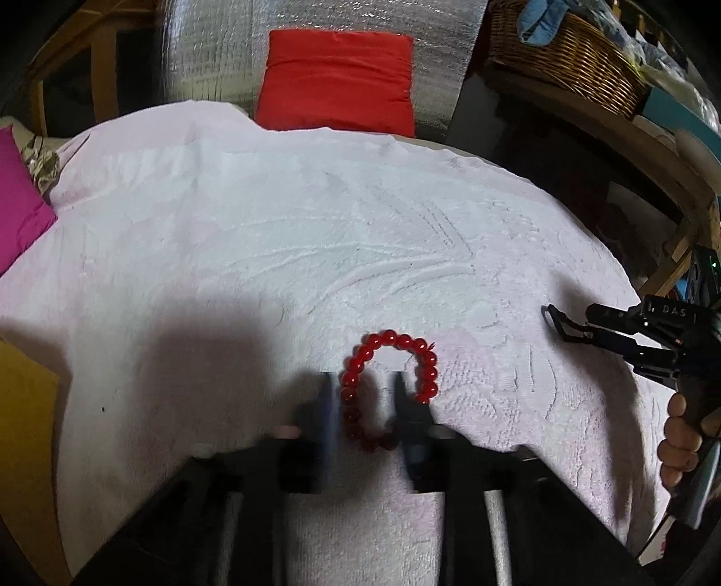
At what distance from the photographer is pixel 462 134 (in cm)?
79.2

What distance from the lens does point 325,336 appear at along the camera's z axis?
159 mm

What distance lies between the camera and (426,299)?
0.611ft

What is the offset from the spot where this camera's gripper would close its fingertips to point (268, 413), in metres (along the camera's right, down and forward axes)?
(-0.046, 0.018, -0.003)

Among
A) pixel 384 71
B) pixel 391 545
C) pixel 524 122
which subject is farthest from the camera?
pixel 524 122

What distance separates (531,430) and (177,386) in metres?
0.21

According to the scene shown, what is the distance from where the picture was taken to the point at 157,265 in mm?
177

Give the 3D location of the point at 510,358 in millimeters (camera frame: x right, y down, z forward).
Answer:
(104, 34, 169)

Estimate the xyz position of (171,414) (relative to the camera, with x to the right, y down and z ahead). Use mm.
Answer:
(-103, 57, 118)

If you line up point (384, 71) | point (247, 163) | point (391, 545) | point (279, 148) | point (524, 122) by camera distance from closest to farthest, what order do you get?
point (391, 545) < point (247, 163) < point (279, 148) < point (384, 71) < point (524, 122)

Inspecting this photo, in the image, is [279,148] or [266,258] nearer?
[266,258]

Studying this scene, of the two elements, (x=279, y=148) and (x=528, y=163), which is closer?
(x=279, y=148)

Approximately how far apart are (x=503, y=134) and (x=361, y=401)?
42.97 inches

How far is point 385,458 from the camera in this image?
4.81 inches

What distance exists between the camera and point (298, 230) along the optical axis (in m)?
0.22

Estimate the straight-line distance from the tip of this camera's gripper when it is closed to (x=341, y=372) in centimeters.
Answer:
1.9

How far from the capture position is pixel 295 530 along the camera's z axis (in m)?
0.09

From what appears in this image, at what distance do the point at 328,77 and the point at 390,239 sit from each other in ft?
1.94

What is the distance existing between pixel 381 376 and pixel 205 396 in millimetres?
98

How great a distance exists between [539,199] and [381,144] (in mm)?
297

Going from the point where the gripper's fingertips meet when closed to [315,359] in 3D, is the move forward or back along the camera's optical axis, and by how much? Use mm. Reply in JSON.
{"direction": "forward", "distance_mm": 19}

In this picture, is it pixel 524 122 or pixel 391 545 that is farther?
pixel 524 122

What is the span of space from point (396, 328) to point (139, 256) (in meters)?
0.22

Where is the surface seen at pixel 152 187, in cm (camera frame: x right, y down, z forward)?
(-27.3, -16.1, 26.2)

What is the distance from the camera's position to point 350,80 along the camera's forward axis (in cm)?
51.2

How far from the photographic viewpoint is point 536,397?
15.3 cm

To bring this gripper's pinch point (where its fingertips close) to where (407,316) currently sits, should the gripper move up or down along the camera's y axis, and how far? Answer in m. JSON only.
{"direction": "up", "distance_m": 0.030}
